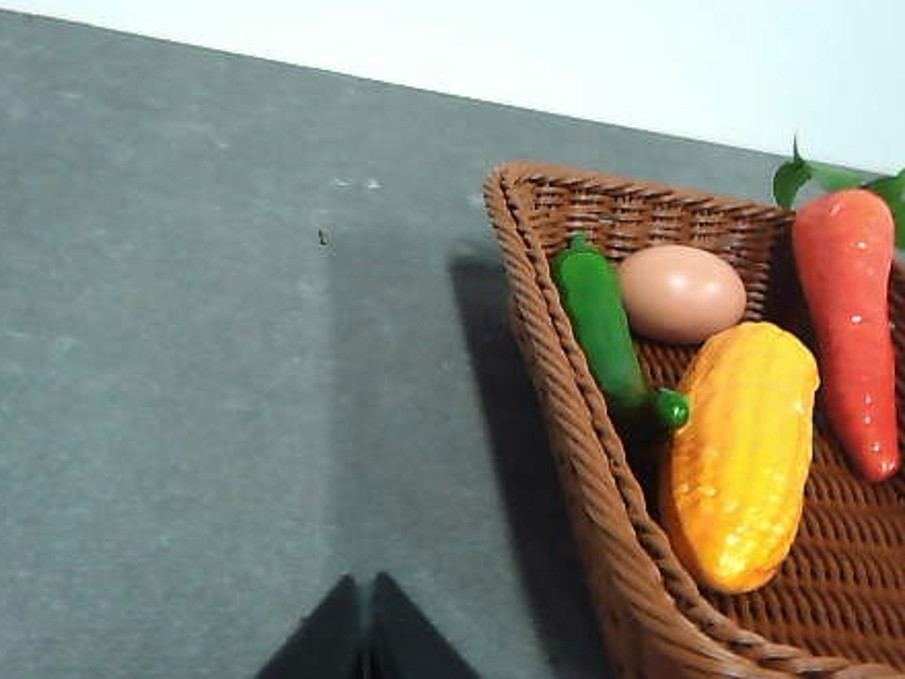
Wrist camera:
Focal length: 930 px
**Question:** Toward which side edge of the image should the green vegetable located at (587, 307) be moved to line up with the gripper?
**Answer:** left

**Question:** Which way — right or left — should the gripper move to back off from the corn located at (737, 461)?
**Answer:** left

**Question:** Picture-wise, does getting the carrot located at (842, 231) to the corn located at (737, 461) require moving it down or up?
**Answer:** down

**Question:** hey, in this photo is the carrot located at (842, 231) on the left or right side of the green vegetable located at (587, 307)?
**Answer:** right

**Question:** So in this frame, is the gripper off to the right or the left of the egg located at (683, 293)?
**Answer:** left

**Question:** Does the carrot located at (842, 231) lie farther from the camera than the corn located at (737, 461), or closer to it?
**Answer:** farther

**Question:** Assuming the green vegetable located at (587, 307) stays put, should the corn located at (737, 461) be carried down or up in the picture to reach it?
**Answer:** up

